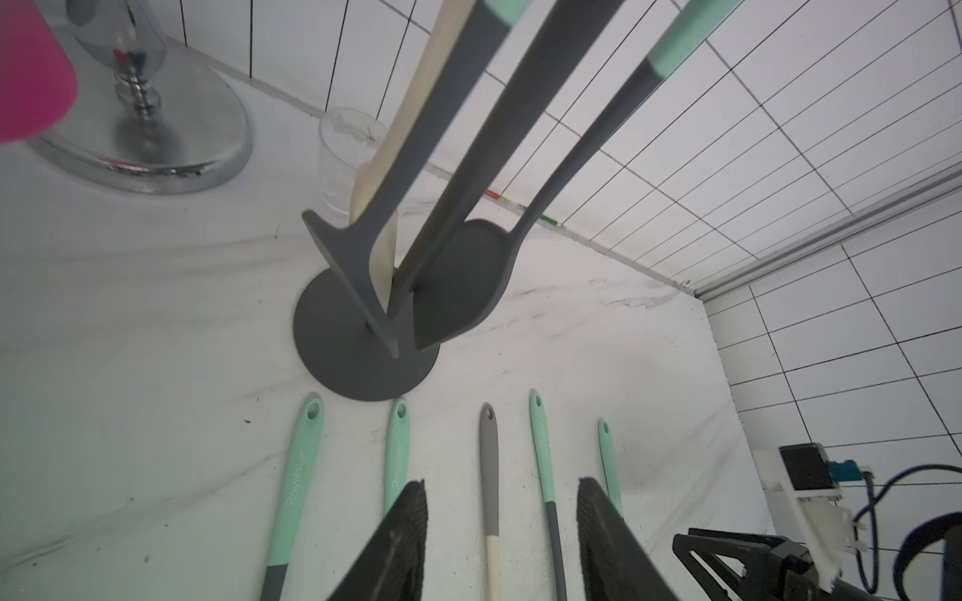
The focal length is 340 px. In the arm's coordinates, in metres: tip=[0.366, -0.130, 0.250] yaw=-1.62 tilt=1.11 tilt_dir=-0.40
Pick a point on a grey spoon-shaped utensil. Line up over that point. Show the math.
Grey spoon-shaped utensil: at (464, 281)
Spot straight below the gripper: (326, 507)
Gap right in the image ≈ 0.031 m
Gap up in the image ≈ 0.125 m
Image right, in the arm's axes = (cos(yaw), sin(yaw)) = (cos(-1.62), sin(-1.62)) = (-0.049, -0.999)
Image up, in the arm's axes = (-sin(yaw), cos(yaw)) = (0.999, -0.049)
Move = gap right × image right + gap up × image up = 0.031 × (-0.049, -0.999) + 0.125 × (0.999, -0.049) = (0.123, -0.037) m
Target = tip + move = (0.366, -0.130) + (0.123, -0.037) = (0.489, -0.167) m
Distance to move = √(0.123² + (-0.037)²) = 0.128 m
Already lined up (within 0.02 m)? 0.128 ≥ 0.02, so no
